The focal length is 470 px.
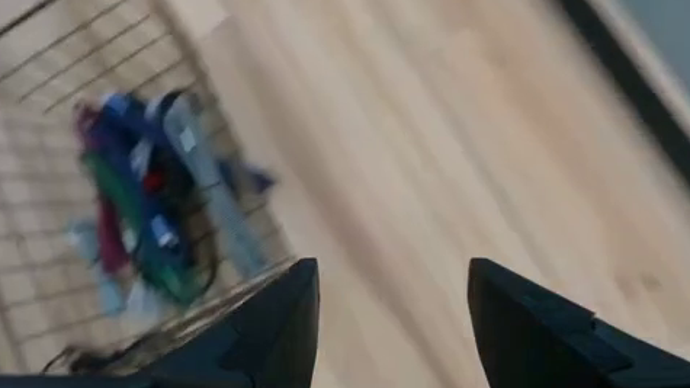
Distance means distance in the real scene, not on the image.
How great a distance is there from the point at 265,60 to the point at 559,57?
0.890 ft

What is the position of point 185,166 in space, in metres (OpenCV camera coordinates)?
(-0.147, -0.025, 0.441)

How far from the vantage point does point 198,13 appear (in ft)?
1.586

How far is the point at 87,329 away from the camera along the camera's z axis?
48.8 cm

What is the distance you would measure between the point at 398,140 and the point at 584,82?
6.56 inches

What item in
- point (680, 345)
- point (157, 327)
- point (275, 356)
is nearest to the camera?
point (275, 356)

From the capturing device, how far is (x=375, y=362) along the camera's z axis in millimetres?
424

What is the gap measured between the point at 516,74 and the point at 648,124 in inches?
4.52

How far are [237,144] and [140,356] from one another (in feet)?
0.760

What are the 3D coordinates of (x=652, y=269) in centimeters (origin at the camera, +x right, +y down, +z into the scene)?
(25.3, 6.2, 38.2)

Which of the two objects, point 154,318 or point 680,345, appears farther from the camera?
point 154,318

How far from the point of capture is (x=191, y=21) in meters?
0.485

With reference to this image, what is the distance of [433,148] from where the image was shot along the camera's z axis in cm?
42.5

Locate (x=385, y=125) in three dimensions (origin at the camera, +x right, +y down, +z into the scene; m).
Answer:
(0.038, -0.063, 0.435)

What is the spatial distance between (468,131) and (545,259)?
0.128 m

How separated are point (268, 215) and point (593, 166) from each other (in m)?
0.293

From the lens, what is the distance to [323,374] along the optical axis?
43.4 cm

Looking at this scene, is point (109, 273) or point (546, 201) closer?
point (546, 201)

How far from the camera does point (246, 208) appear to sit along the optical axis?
456mm

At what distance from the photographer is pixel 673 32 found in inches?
44.82

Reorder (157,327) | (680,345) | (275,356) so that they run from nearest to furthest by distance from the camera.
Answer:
(275,356) < (680,345) < (157,327)

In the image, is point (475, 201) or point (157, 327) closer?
point (475, 201)

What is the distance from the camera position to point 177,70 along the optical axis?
485mm
